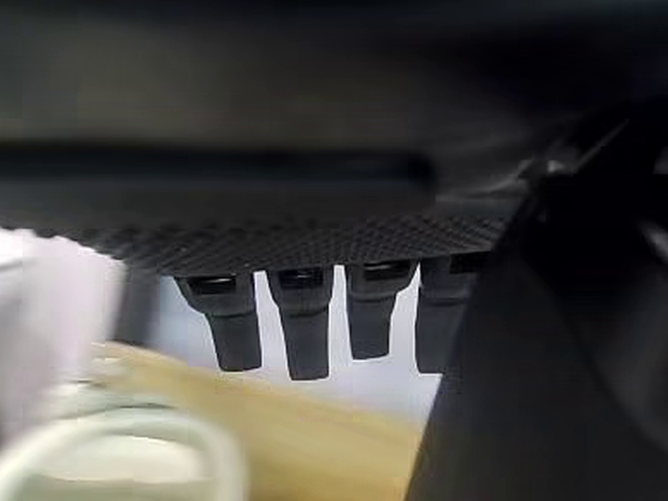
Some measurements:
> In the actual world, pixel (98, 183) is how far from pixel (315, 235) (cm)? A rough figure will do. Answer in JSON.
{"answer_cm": 3}
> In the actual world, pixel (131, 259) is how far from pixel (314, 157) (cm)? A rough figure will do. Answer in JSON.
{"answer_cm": 4}
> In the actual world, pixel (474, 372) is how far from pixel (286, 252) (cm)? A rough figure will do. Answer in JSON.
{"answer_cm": 4}
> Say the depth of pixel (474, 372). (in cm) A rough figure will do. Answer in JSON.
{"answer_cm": 7}
